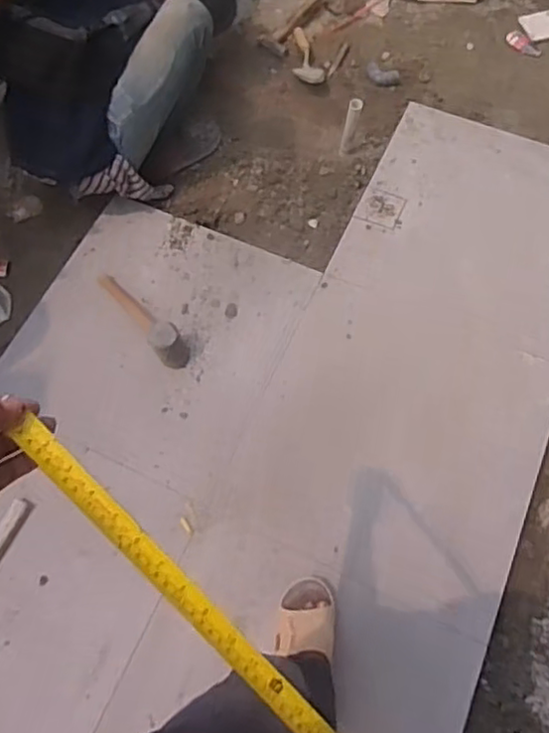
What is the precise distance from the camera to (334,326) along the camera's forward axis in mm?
1471

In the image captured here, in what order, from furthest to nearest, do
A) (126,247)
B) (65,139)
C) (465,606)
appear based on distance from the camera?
1. (126,247)
2. (65,139)
3. (465,606)

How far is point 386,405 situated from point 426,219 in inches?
19.17

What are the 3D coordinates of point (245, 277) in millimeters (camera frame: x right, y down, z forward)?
(-66, -226, 1549)

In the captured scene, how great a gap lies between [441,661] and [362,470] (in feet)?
1.187

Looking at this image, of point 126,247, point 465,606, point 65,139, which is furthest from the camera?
point 126,247

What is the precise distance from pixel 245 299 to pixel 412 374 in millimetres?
426

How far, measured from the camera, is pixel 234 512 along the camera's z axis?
1.361m

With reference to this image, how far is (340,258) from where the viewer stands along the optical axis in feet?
5.055

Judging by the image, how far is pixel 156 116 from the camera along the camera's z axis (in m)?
1.415

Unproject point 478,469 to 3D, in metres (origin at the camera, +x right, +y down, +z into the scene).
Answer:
(0.413, 0.194, 1.325)

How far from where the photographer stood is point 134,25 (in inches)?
53.38

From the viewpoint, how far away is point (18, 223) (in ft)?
5.390

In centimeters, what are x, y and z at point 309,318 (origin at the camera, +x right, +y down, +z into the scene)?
(8.4, -12.3, 149.4)

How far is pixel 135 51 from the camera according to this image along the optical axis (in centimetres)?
133.5

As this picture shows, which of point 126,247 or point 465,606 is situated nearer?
point 465,606

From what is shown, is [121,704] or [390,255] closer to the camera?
[121,704]

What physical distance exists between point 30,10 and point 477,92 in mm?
1180

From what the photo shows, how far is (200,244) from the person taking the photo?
1.583m

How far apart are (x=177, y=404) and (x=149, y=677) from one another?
0.509 metres

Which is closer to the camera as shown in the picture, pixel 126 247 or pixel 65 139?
pixel 65 139

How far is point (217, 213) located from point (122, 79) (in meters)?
0.388

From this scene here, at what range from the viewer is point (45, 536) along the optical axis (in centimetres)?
133.6
